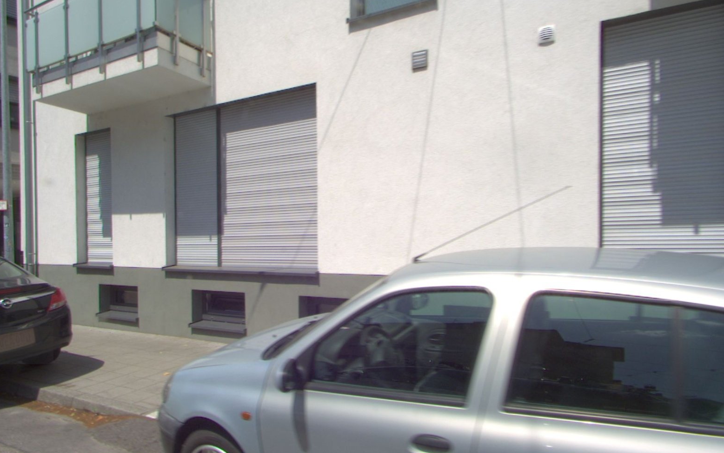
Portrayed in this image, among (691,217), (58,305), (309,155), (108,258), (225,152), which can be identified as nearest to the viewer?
(691,217)

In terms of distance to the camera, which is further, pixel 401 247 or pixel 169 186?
pixel 169 186

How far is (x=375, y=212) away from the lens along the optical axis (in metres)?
5.58

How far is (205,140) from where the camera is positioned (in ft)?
23.3

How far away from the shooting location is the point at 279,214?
6418 millimetres

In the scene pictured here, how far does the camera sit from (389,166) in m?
5.50

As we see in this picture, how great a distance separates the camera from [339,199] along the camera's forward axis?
580 cm

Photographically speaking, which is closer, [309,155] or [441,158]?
[441,158]

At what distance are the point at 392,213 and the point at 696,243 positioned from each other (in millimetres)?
2914

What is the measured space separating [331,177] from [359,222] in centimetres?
68

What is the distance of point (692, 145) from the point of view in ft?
14.5

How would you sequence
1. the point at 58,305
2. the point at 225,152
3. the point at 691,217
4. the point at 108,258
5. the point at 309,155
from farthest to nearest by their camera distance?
the point at 108,258 > the point at 225,152 > the point at 309,155 > the point at 58,305 > the point at 691,217

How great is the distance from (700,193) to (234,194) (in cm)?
556

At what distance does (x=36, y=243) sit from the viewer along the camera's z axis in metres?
8.87

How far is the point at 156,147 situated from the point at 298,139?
2.68m

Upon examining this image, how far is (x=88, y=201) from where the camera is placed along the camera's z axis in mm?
8427

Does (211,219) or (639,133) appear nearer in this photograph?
(639,133)

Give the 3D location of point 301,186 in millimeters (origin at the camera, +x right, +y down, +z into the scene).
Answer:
(-846, -529, 6266)

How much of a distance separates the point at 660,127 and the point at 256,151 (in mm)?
4823

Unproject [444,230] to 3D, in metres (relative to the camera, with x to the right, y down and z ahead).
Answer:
(0.92, 0.05, 5.20)

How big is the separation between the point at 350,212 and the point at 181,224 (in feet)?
10.6

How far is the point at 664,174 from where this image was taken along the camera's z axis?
14.8ft

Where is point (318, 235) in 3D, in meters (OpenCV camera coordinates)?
(-0.60, 0.12, 6.12)
